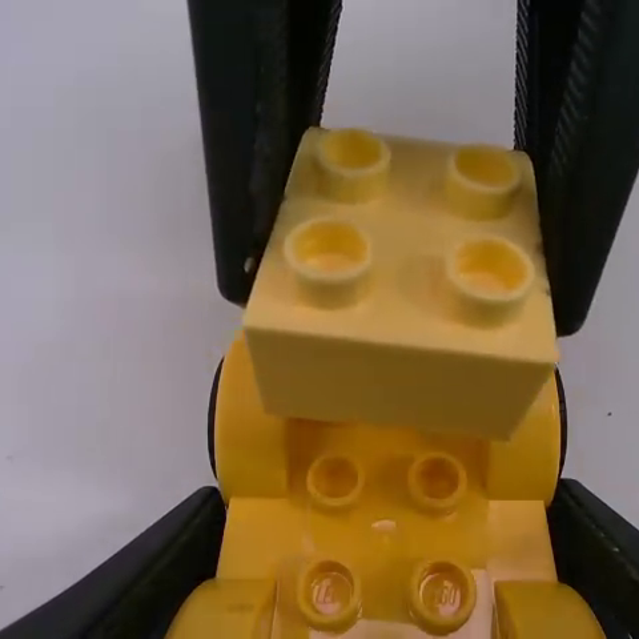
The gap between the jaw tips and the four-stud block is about 2.2 inches.
